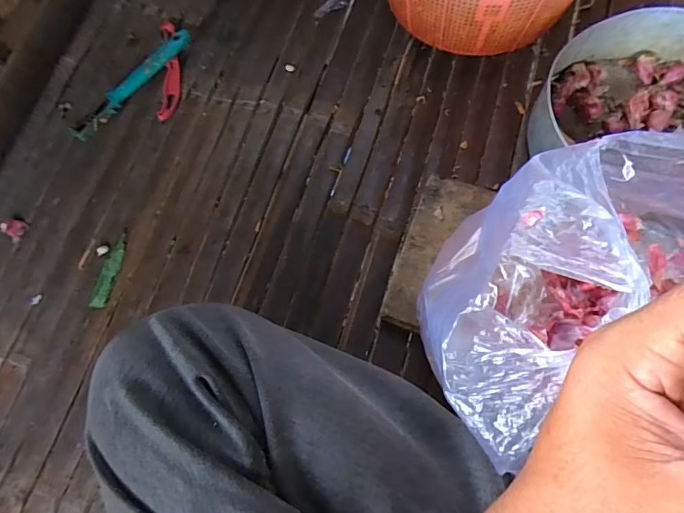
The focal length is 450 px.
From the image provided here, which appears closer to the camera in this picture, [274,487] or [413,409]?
[274,487]

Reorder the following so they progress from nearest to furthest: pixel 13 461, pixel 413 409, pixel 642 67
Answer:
pixel 413 409 < pixel 13 461 < pixel 642 67

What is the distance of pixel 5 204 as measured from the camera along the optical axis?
0.480 m

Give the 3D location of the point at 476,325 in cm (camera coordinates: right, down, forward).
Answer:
(6.8, 3.5, 22.4)

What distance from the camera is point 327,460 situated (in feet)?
0.814

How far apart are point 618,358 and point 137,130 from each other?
19.93 inches

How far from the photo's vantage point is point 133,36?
0.546 m

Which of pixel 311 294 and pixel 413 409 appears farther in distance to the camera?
pixel 311 294

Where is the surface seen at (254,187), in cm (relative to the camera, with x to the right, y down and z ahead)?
(-9.3, -7.4, 47.2)

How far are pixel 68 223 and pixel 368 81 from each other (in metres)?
0.359

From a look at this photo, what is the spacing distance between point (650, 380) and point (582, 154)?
158 millimetres

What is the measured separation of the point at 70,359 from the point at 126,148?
226 mm

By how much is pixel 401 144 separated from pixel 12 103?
42.3cm

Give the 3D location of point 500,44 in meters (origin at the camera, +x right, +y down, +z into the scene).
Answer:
(0.163, -0.218, 0.458)

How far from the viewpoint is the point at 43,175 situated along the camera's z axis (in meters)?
0.490

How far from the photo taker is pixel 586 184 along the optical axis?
0.757 ft

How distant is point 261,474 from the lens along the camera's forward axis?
24.0 cm

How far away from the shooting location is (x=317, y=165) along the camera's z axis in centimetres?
47.4

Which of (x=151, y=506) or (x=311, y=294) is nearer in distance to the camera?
(x=151, y=506)

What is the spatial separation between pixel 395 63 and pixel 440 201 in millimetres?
186

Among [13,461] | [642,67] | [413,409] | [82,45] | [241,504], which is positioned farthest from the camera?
[82,45]

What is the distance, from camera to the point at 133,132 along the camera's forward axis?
19.40 inches

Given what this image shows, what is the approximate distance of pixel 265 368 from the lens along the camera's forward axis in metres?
0.263
